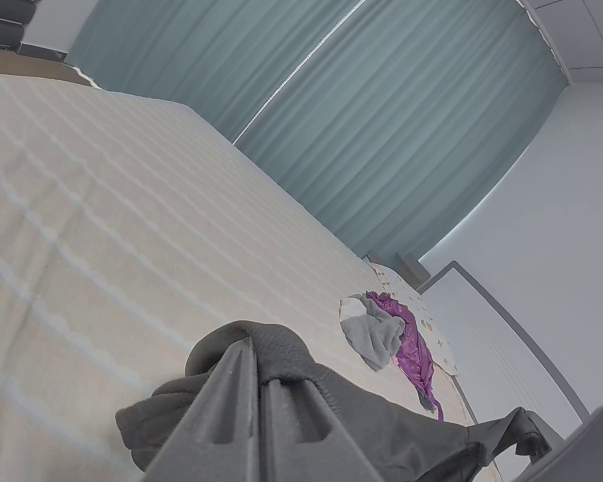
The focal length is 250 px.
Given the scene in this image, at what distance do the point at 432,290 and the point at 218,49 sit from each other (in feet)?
7.138

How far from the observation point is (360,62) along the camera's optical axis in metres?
1.392

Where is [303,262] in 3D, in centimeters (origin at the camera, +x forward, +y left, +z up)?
(79.3, -0.7, -6.7)

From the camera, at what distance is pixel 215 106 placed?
57.73 inches

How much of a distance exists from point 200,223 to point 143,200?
0.427 feet

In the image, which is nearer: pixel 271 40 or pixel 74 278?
pixel 74 278

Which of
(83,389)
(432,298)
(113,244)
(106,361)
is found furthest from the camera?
(432,298)

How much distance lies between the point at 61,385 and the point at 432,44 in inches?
86.11

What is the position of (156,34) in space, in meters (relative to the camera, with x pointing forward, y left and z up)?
(1.202, 0.956, 1.432)

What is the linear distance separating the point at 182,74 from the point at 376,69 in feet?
4.309

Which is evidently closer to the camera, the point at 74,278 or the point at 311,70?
the point at 74,278

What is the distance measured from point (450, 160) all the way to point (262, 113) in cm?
139.7

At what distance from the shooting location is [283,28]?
1274 mm

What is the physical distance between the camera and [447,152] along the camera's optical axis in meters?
1.670

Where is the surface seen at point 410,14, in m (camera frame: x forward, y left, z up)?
(1.249, -0.804, 1.474)

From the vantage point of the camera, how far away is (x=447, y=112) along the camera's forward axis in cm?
154.5

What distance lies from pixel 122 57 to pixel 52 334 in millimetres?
2071

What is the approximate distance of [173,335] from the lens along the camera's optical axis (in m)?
0.272

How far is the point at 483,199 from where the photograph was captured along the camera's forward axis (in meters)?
1.817

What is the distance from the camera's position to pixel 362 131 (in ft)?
5.216

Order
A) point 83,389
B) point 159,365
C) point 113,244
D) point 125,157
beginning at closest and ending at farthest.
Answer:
point 83,389 < point 159,365 < point 113,244 < point 125,157

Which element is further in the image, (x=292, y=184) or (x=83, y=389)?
(x=292, y=184)

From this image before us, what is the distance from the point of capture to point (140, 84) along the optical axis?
134.5cm
